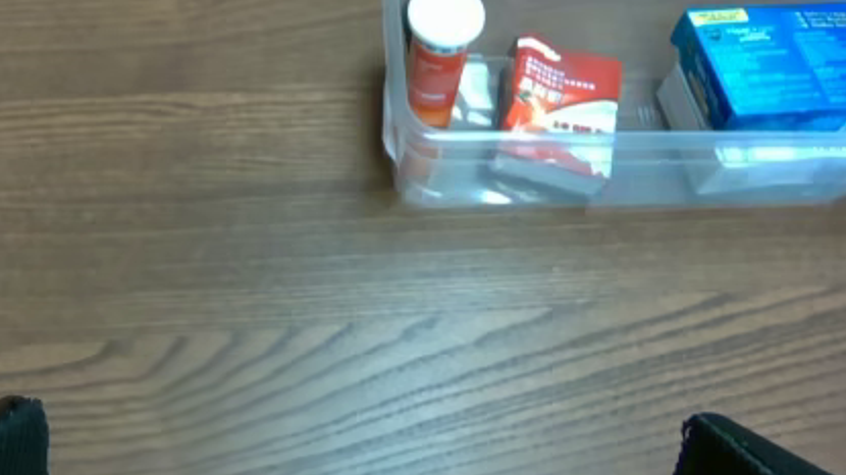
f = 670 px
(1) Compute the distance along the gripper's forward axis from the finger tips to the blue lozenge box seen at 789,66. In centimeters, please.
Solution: 30.7 centimeters.
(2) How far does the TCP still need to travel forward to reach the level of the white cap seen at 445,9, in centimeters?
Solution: 23.4 centimeters.
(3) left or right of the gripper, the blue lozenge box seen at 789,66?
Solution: Right.
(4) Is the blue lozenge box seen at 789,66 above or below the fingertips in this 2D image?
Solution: Above.
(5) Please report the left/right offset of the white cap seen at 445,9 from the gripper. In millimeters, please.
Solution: 39 millimeters to the right.
